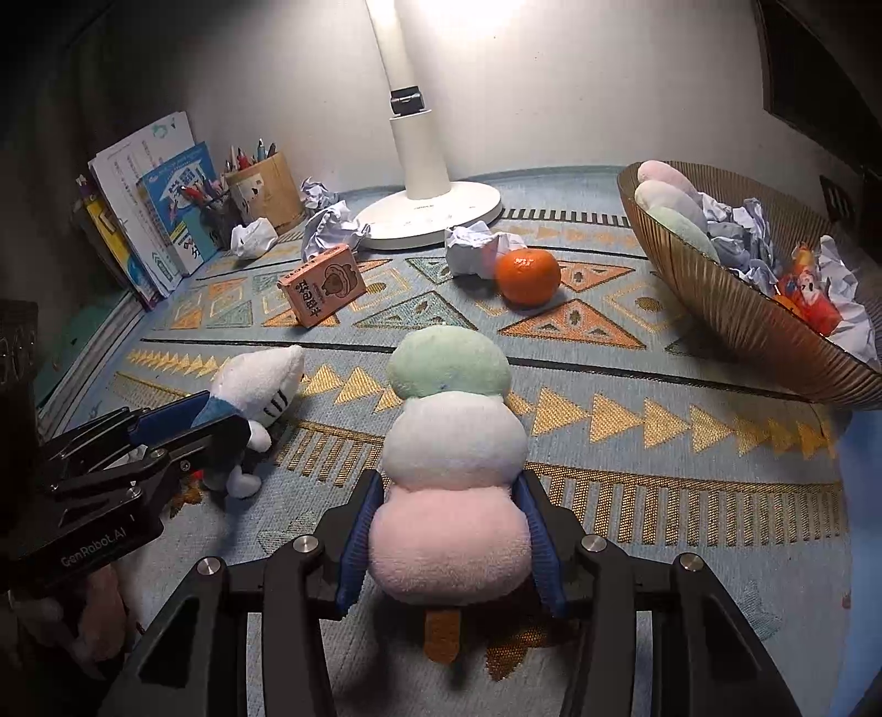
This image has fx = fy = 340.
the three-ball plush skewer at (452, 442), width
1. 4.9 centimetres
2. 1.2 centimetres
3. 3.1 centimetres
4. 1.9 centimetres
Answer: 1
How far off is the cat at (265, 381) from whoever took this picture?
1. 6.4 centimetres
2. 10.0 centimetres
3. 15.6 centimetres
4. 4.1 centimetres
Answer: 3
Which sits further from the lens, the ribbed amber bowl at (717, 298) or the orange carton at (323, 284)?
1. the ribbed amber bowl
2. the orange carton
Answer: 2
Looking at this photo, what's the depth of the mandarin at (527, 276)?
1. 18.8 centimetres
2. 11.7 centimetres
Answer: 1
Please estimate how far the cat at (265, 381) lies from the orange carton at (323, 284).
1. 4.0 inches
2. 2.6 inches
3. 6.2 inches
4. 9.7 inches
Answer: 1
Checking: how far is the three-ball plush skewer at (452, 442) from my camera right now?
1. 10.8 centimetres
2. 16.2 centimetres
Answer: 1
